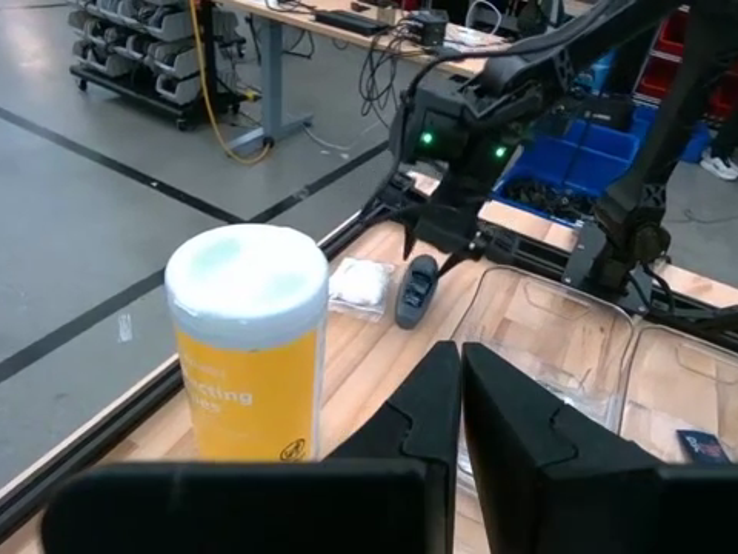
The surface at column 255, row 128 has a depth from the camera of 3.06 metres.
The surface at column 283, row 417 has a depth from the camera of 0.38 metres.
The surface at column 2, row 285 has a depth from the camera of 1.83 metres.
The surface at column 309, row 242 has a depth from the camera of 0.37 metres.
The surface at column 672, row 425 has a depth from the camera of 0.53 metres.
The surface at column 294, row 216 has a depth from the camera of 2.41 metres.
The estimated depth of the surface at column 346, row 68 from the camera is 4.24 metres.
